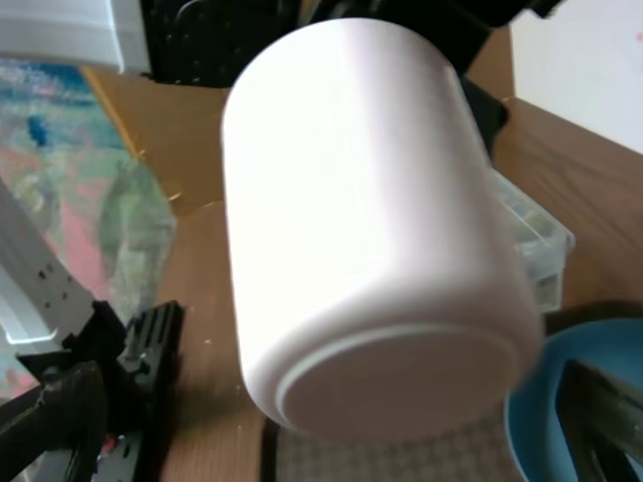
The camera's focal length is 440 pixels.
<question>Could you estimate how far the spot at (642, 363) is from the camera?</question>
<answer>The camera is separated from the spot at (642, 363) by 355 mm.</answer>
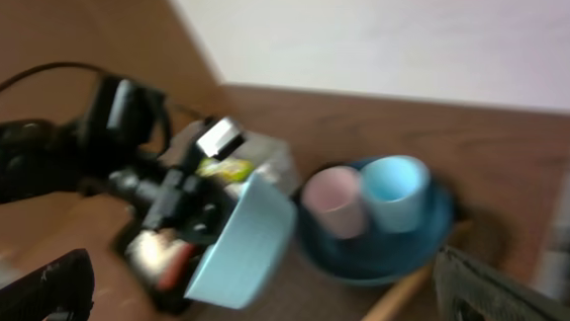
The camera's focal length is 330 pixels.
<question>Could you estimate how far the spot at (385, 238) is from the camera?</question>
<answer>The camera is separated from the spot at (385, 238) by 458 mm.</answer>
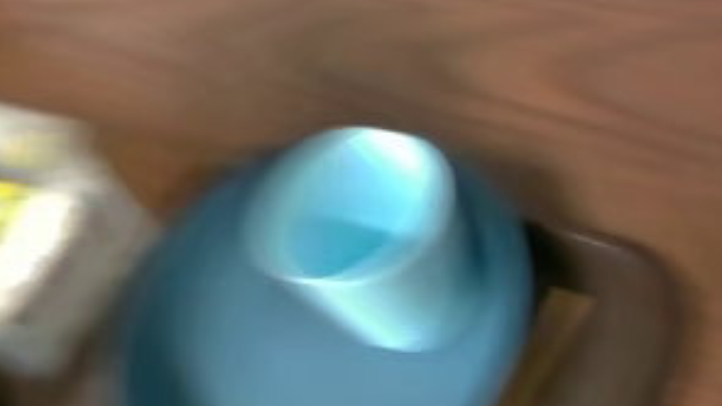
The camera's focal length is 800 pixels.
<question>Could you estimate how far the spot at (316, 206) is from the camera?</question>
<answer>The camera is separated from the spot at (316, 206) by 352 mm.</answer>
